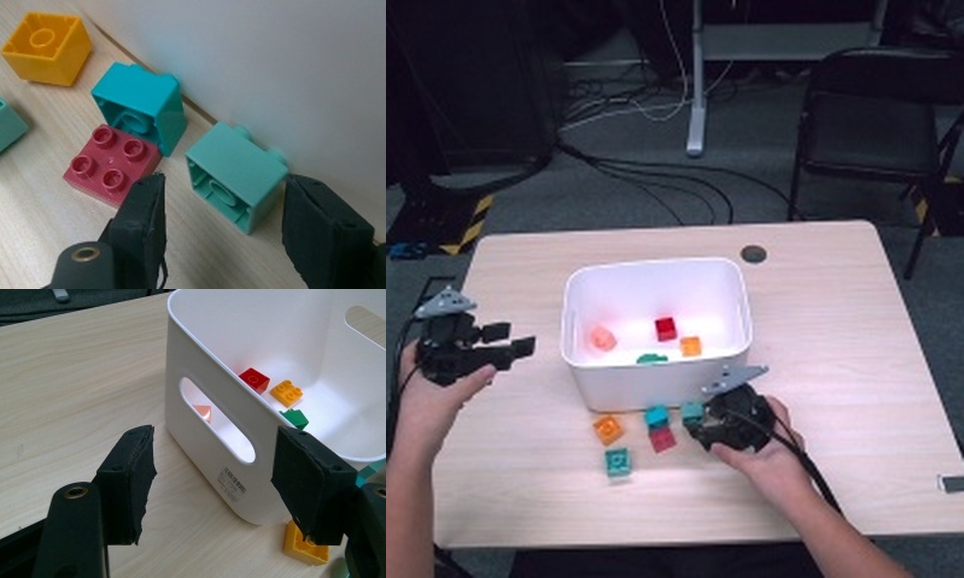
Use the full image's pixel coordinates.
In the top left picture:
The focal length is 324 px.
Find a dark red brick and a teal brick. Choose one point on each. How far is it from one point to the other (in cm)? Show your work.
Dark red brick: pixel (112, 165), depth ≈ 14.0 cm
Teal brick: pixel (140, 104), depth ≈ 12.6 cm
Difference across the image ≈ 2.7 cm
Depth difference = 14.0 - 12.6 = 1.4 cm
Straight-line distance = sqrt(difference across the image^2 + depth difference^2) = sqrt(2.7^2 + 1.4^2) = 3.0 cm
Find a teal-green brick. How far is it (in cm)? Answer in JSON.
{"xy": [235, 178], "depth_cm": 10.8}
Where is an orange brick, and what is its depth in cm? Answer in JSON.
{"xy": [46, 45], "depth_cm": 16.1}
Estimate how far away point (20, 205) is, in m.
0.14
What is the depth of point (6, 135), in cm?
15.2
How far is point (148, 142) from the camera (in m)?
0.14
